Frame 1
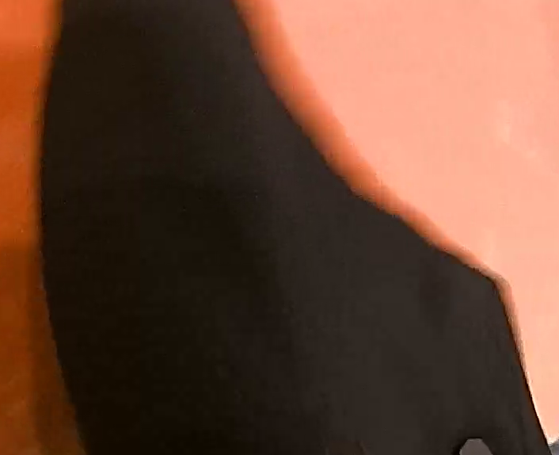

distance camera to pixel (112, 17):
10.9 cm.
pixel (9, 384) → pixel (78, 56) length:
8.7 cm.
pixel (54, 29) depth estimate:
12.5 cm.
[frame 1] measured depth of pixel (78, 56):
10.4 cm.
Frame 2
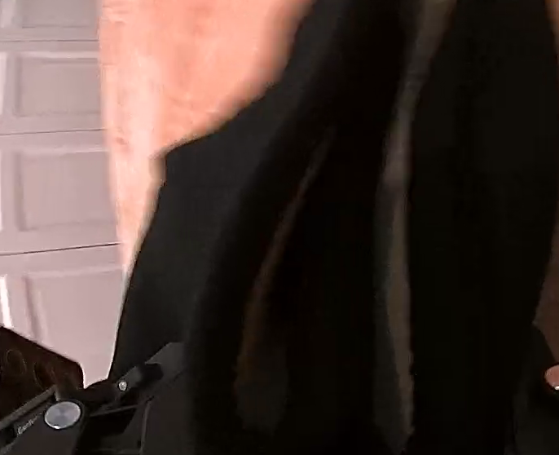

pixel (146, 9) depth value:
58.7 cm.
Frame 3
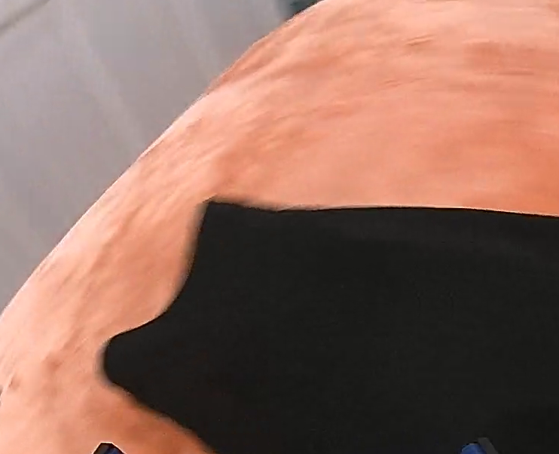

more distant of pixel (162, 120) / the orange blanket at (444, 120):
Pixel (162, 120).
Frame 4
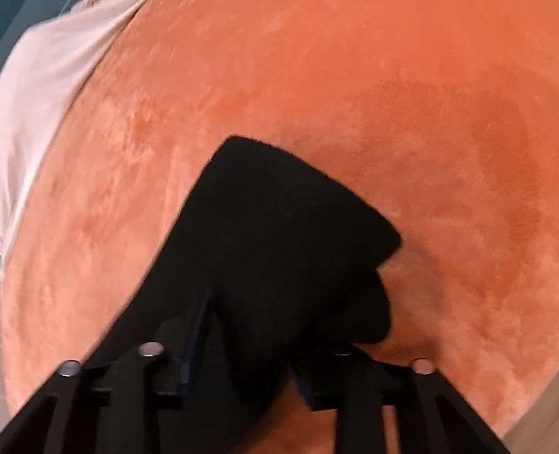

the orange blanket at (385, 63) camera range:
15.0 cm.
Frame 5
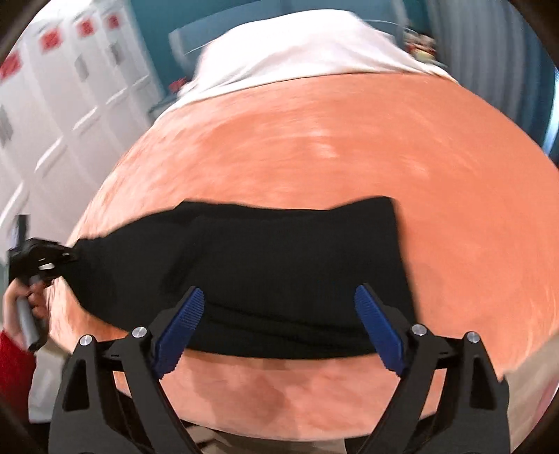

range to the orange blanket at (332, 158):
39.9 cm.
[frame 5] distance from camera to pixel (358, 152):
39.7 cm.
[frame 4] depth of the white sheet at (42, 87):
62.9 cm.
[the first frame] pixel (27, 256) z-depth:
11.8 cm.
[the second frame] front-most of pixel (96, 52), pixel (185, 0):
Pixel (185, 0).
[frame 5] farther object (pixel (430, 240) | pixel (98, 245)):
Pixel (98, 245).
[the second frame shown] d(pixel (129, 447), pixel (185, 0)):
43.9 cm.
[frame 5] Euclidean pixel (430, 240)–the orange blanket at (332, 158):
24.6 cm.
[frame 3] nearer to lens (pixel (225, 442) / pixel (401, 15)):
Pixel (225, 442).
